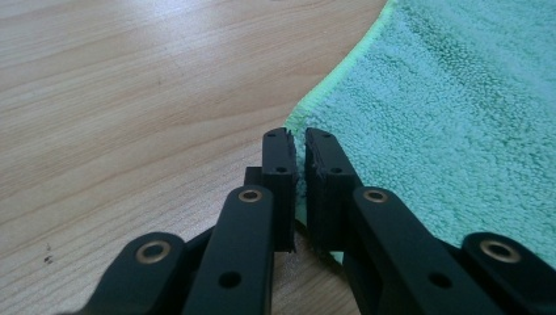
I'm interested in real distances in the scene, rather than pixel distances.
**How far is the spot at (59, 185) to the spot at (512, 29)? No need to be exact. Write numbers in words.**
Twenty-four centimetres

**Is it the spot at (425, 16) or the spot at (36, 260) that's closer to the camera?**
The spot at (36, 260)

**At what distance from the camera does the spot at (512, 29) appear? No need to be exact. Write numbers in words.**
Seventeen centimetres

**Of the two, the spot at (244, 252) and the spot at (59, 185), which one is farther back?**
The spot at (59, 185)

**How far does the spot at (36, 260) sit from the spot at (102, 181)? No need to be exact. Write numbers in words.**
Three centimetres

